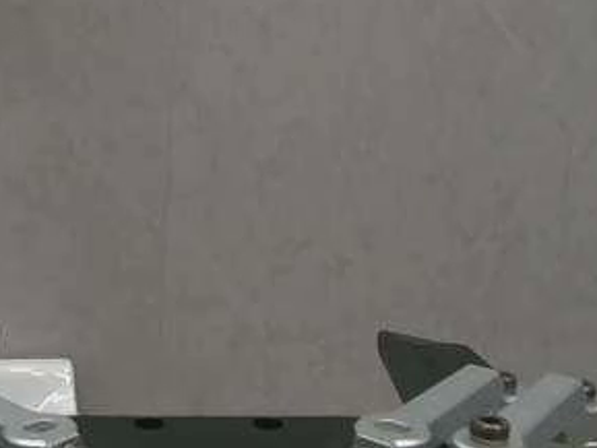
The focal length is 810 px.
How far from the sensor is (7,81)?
632mm

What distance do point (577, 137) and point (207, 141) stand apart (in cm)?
38.3

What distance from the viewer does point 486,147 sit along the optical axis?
82.0 centimetres

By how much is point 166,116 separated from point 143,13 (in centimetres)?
9.1

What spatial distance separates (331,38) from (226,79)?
0.106 metres

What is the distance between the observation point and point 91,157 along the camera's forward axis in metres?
0.672

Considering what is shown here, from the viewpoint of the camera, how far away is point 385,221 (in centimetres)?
79.3

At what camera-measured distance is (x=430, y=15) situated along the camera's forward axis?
77.1 cm

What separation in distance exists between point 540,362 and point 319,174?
321mm

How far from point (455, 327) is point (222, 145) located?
306 mm

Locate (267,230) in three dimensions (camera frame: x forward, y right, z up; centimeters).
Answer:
(74.8, -3.0, -0.5)

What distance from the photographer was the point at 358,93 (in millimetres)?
758

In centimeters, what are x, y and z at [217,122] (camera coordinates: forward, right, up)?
(71.0, -7.2, 9.0)

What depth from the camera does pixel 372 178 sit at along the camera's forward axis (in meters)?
0.780

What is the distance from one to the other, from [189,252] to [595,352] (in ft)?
1.500

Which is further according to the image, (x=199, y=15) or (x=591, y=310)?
(x=591, y=310)

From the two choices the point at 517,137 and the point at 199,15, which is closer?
the point at 199,15

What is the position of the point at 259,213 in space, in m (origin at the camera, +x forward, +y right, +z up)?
(0.742, -0.037, 0.010)

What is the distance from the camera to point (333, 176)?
0.763 meters

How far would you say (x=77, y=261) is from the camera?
0.685 meters
